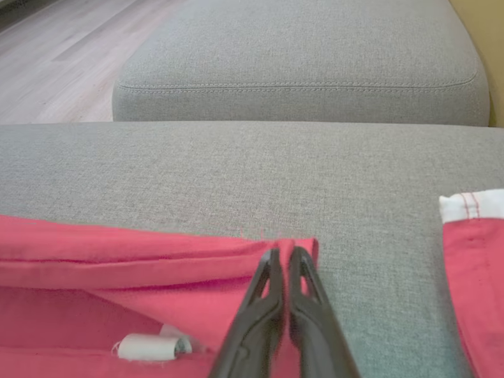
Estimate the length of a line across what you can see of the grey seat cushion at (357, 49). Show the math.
Physical size ≈ 48.7 cm
Opposite edges: (140, 47), (475, 51)
Size in the image = √((475 − 140)² + (51 − 47)²) = 335 px
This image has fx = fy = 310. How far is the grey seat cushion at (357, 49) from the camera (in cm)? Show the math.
Distance = focal length × physical size ÷ size in the image = 310 × 48.7 ÷ 335 = 45.1 cm
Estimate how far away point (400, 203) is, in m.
0.200
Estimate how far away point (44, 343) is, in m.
0.146
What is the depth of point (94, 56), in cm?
140.5
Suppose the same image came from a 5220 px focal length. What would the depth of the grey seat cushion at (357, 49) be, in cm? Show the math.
Distance = focal length × physical size ÷ size in the image = 5220 × 48.7 ÷ 335 = 758.8 cm
